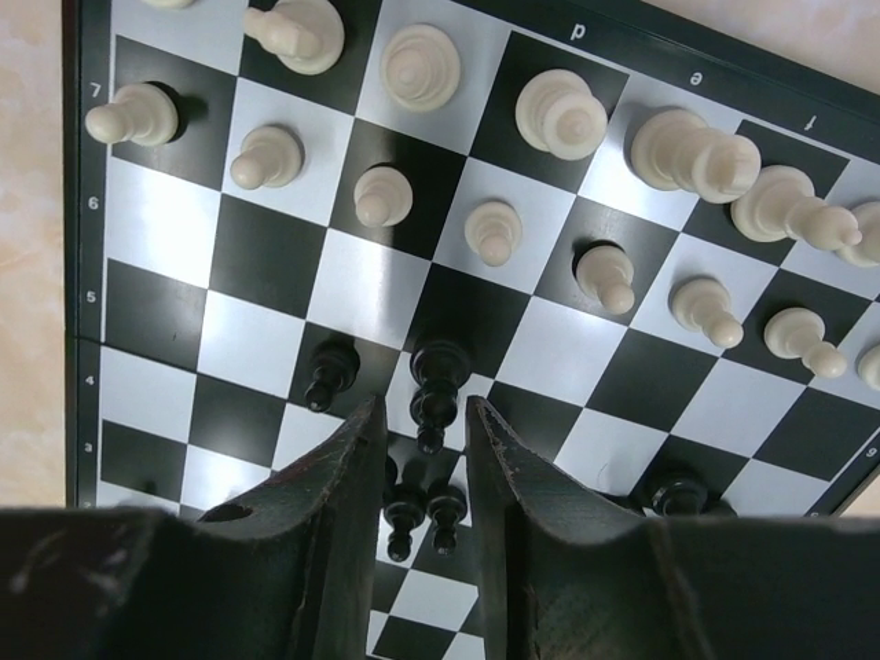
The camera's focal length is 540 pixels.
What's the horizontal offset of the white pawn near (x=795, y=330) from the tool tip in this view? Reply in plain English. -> Centering the tool tip on the white pawn near (x=795, y=330) calls for a sideways translation of 10.6 centimeters right.
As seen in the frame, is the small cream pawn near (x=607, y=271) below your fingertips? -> No.
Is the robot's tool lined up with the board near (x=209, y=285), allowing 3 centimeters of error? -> no
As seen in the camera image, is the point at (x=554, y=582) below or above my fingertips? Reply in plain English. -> The point at (x=554, y=582) appears below the fingertips in the camera image.
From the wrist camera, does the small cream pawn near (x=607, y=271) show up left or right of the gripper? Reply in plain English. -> The small cream pawn near (x=607, y=271) lies to the gripper's right.
